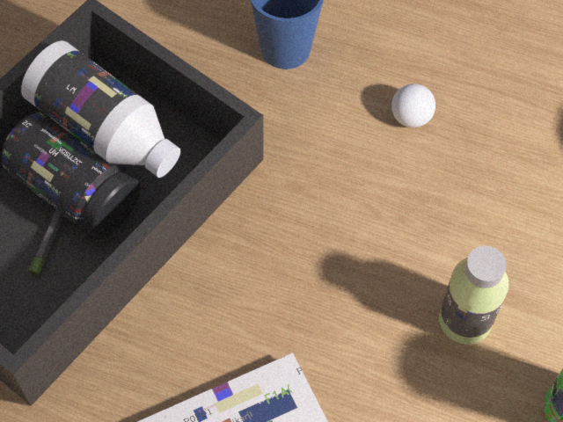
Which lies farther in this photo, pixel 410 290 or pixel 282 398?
pixel 410 290

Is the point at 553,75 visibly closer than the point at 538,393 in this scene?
No

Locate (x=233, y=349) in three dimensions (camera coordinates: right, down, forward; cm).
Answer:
(-4.0, 11.6, 99.3)

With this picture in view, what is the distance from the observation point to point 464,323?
0.96 metres

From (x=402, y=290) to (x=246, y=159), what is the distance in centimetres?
17.7

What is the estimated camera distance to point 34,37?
1.14 m

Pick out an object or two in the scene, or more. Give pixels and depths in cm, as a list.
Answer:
- ball (413, 105): 106.4 cm

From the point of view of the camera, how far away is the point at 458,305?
0.94m

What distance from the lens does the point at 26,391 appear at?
943mm

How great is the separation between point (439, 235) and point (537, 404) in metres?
0.17

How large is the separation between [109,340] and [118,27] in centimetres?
27.8

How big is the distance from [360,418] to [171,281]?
19.9cm

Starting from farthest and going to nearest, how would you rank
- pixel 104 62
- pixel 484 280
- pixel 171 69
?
pixel 104 62 → pixel 171 69 → pixel 484 280

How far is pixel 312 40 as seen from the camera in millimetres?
1108

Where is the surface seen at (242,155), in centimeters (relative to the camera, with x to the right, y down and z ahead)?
(-3.4, -4.8, 102.8)

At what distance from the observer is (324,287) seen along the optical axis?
3.348 ft

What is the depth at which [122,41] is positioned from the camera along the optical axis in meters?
1.07

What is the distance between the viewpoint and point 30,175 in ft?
3.32
